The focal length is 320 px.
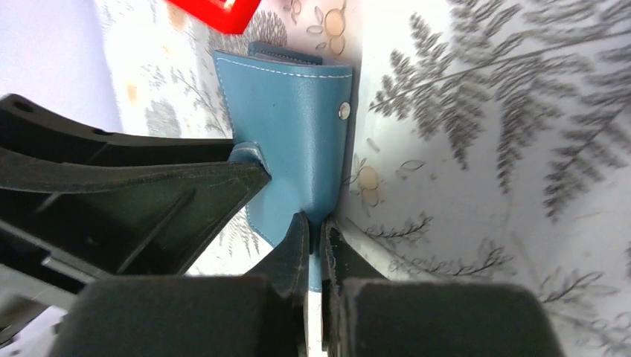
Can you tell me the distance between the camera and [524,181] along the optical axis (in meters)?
0.083

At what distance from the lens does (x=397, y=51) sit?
102 millimetres

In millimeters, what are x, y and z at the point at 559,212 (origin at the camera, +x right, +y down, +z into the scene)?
(60, 7, 79)

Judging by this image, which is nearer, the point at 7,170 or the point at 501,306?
the point at 501,306

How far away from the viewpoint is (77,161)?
15.3 centimetres

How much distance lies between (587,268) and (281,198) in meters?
0.115

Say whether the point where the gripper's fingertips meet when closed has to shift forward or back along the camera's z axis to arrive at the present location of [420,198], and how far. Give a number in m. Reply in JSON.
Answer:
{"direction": "back", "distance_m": 0.039}

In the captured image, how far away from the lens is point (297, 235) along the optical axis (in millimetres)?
112

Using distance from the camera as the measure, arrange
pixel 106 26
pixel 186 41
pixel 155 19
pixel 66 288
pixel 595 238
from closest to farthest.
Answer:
pixel 595 238
pixel 66 288
pixel 186 41
pixel 155 19
pixel 106 26

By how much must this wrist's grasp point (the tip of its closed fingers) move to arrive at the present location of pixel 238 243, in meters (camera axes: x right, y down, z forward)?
(-0.064, 0.032, 0.112)

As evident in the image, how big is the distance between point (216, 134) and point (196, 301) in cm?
21.9

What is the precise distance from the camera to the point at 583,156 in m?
0.072

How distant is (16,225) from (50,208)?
0.037 ft

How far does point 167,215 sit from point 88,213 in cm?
3.1

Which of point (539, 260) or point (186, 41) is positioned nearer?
point (539, 260)

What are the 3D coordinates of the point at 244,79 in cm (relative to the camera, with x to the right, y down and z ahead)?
(-3.2, -4.4, 13.7)

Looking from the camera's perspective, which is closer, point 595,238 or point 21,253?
point 595,238

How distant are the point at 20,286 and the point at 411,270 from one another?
0.159 meters

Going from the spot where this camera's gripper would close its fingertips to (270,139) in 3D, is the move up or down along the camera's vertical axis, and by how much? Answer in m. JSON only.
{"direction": "up", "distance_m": 0.037}

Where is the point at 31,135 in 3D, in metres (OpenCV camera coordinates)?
(-0.131, -0.021, 0.145)

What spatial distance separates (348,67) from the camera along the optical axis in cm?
11.5

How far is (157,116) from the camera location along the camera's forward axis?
1.181ft

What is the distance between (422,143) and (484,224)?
0.031m

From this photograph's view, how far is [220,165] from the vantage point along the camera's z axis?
150mm

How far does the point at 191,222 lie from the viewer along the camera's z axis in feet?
0.497

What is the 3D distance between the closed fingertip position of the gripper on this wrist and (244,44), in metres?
0.104

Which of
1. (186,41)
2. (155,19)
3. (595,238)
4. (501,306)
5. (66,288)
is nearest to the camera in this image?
(501,306)
